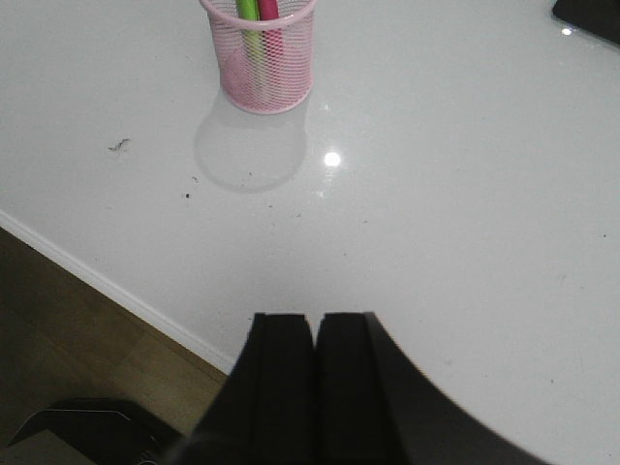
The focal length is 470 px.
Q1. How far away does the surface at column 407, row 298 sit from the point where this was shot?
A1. ~33.0 cm.

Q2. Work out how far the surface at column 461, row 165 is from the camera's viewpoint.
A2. ~37.9 cm.

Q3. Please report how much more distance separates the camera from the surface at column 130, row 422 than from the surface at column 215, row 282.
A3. ~65.7 cm.

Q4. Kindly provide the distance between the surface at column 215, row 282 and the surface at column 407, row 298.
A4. ~13.5 cm.

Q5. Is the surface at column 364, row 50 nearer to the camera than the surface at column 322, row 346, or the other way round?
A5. The surface at column 322, row 346.

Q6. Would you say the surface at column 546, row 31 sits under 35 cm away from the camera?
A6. No.

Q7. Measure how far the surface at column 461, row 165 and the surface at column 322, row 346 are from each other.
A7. ~31.2 cm.

